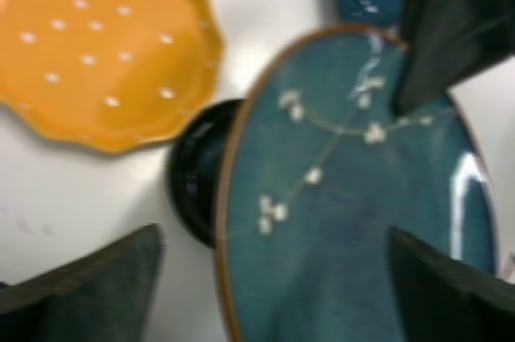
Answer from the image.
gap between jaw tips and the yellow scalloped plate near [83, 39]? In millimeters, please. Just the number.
292

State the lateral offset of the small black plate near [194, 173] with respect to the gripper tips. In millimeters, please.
left by 79

